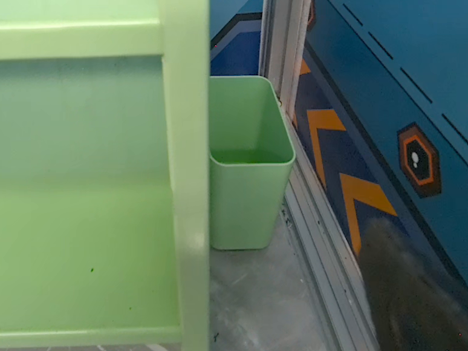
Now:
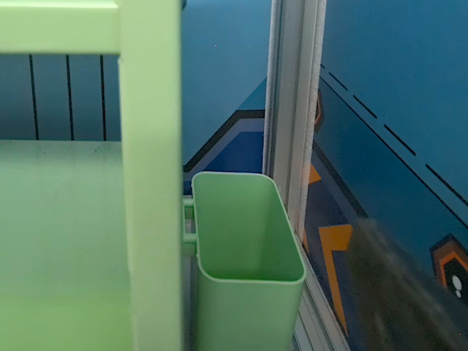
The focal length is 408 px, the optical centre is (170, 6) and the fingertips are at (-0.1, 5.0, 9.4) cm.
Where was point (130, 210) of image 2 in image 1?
[168, 157]
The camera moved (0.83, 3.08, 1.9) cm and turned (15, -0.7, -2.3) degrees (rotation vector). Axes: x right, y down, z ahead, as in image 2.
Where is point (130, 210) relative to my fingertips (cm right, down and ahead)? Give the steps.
Same point in image 1: (168, 157)
Lens distortion: small
Without the rotation = (168, 157) rotated by (-15, 0.7, 2.3) degrees = (164, 295)
Shift in y = 295 - 210 = 85 px
Pixels from centre = 295 - 6 = 289 px
Depth = (focal length * move down - pixels from centre * move ahead) / shift = (408 * 3.08 - 289 * 1.9) / 85 = (1256.64 - 549.1) / 85 = 707.54 / 85 = 8.3 cm
Right of the camera ~ -0.8 cm
Down from the camera ~ 3.9 cm
Offset = (right, down, depth) - fingertips = (-0.8, 3.9, 8.3) - (-0.1, 5.0, 9.4) = (-0.7, -1.1, -1.1) cm
Is that point where the fingertips would close? maybe
